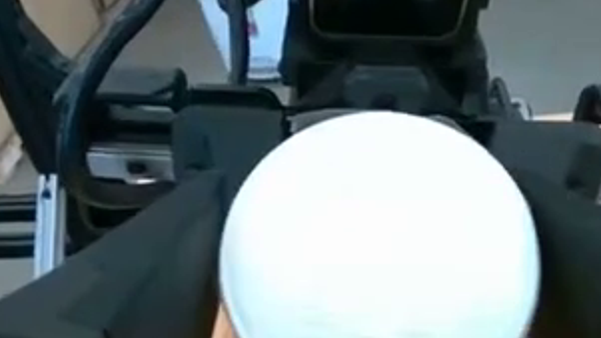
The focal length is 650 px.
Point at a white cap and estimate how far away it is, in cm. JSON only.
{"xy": [380, 265], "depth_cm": 8.6}
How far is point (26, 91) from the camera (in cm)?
54.9
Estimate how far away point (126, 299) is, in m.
0.064
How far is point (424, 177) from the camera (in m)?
0.093
